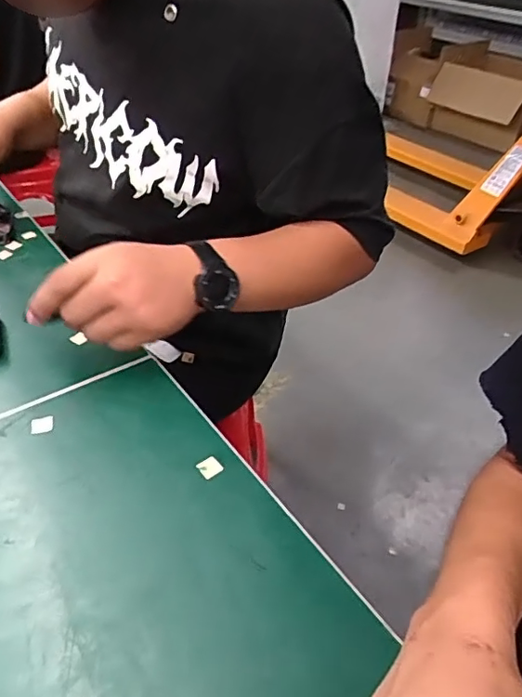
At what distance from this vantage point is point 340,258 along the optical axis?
574 millimetres

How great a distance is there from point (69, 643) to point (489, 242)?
2.095 metres

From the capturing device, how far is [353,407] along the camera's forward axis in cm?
149.4

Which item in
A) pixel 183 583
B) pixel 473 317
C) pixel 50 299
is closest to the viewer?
pixel 183 583

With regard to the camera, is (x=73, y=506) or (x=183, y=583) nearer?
(x=183, y=583)

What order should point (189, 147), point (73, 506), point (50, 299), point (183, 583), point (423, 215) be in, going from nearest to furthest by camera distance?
point (183, 583) < point (73, 506) < point (50, 299) < point (189, 147) < point (423, 215)

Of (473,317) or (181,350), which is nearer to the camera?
(181,350)

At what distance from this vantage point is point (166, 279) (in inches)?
18.06

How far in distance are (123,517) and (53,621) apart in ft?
0.260

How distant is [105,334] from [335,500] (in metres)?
0.902

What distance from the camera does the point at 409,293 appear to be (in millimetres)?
1919

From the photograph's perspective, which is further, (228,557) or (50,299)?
(50,299)

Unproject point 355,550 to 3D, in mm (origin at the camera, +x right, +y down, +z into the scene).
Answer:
(199, 426, 1130)

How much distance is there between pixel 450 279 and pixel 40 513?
6.441ft

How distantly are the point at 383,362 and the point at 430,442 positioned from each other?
387mm

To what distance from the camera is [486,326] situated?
184.8cm

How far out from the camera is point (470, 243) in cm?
203.6

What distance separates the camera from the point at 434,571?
109.5 centimetres

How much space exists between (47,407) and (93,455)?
65 mm

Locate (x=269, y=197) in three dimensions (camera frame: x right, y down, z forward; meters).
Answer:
(0.009, -0.154, 0.547)

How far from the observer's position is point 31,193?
1686 mm

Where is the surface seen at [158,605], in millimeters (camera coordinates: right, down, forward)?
(-63, 159, 331)

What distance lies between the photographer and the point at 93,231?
67.0 cm
